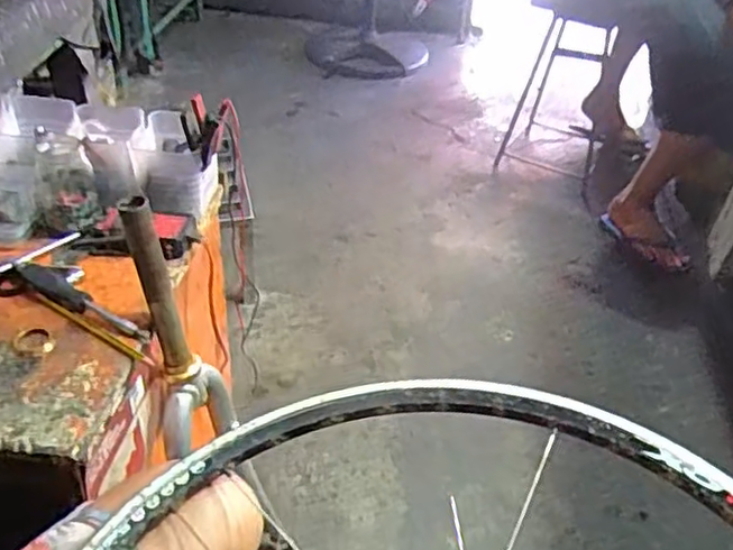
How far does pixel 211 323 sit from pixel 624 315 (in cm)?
94.7

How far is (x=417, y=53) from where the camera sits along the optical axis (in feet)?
8.07

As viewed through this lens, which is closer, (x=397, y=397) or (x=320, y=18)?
(x=397, y=397)

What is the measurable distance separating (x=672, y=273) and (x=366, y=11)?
1.51m

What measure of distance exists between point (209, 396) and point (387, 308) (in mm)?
708

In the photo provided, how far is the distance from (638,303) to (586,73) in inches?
31.40

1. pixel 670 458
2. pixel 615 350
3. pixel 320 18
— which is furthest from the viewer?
pixel 320 18

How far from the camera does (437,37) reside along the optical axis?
2770mm

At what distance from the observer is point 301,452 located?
1.24 metres

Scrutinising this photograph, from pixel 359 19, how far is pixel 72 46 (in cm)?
145.0

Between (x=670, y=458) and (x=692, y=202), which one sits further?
(x=692, y=202)

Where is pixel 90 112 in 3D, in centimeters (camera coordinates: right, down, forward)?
(-35.0, -20.6, 95.0)

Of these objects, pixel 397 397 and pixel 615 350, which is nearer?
pixel 397 397

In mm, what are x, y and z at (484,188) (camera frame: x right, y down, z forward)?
(309, -228, 1945)

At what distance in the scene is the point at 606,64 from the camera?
203.8 centimetres

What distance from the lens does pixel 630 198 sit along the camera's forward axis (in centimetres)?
177.3

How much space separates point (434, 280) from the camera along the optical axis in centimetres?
163.3

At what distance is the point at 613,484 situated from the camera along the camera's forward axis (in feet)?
4.02

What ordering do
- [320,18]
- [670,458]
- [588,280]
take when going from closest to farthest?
1. [670,458]
2. [588,280]
3. [320,18]

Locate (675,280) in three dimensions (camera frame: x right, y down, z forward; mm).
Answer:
(708, 12, 1694)

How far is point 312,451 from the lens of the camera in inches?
48.92

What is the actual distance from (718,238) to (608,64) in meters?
0.65

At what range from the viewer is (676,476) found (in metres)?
0.56
